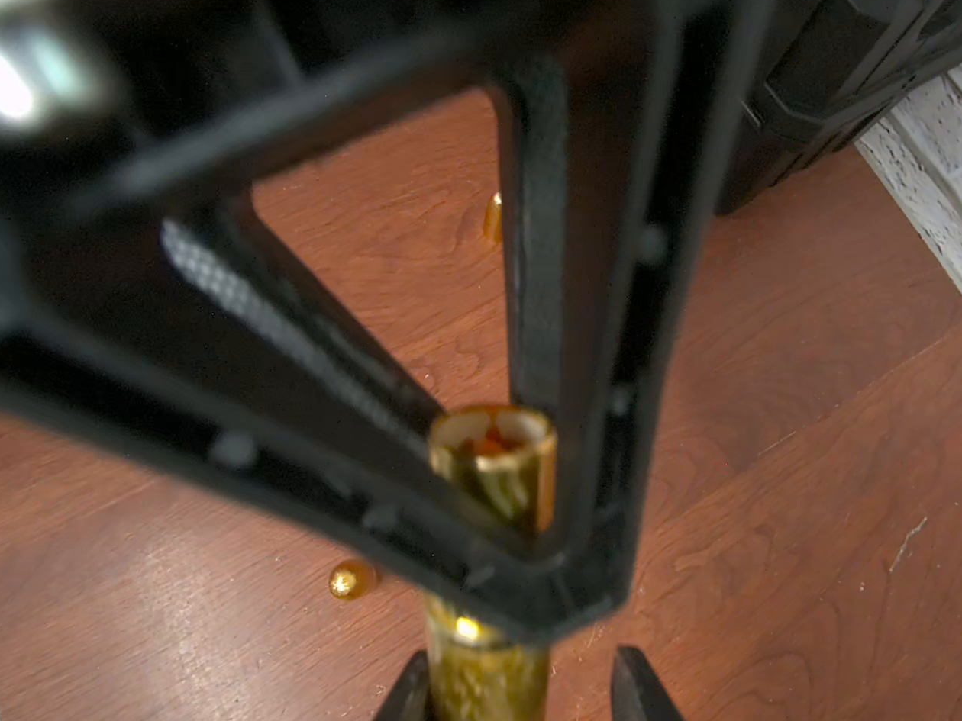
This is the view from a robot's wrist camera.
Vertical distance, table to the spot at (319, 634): 0.0 centimeters
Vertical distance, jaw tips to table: 22.7 centimeters
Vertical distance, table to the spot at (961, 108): 5.4 centimeters
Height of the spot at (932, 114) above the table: 3.6 centimeters
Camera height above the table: 33.1 centimeters
